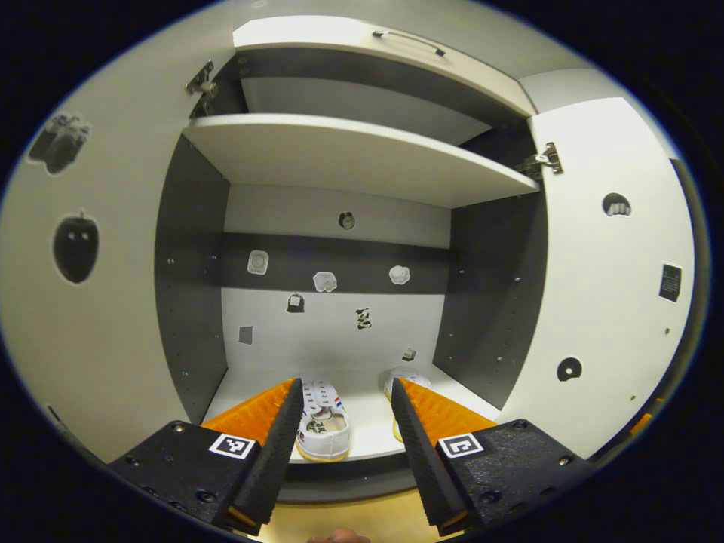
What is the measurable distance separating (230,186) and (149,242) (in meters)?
0.317

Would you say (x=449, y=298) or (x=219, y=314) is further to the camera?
(x=449, y=298)

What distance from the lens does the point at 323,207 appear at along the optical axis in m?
0.453

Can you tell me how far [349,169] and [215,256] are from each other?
0.276 meters

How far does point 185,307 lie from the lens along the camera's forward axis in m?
0.238

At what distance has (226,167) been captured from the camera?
29.9 cm

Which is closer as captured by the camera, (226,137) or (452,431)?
(452,431)

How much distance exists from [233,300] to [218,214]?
0.184 m

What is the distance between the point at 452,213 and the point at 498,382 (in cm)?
42.8

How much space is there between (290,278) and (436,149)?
0.350 m

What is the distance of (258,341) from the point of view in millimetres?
428

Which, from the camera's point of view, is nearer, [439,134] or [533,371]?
[533,371]

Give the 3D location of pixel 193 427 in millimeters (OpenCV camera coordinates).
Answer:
(-67, 72, 59)

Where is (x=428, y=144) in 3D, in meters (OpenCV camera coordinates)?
(0.076, -0.159, 0.226)

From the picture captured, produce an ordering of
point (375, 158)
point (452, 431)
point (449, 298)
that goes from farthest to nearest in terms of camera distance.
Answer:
1. point (449, 298)
2. point (375, 158)
3. point (452, 431)

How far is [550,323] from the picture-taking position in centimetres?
26.2

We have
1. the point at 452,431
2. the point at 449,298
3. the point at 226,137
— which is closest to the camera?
the point at 452,431

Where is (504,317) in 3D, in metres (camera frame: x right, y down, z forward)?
(0.250, 0.088, 0.361)

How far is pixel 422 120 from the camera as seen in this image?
0.380 meters

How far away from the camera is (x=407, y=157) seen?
0.864ft

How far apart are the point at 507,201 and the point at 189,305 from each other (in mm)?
529

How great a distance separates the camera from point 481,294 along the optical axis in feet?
1.410

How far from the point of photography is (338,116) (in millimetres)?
396
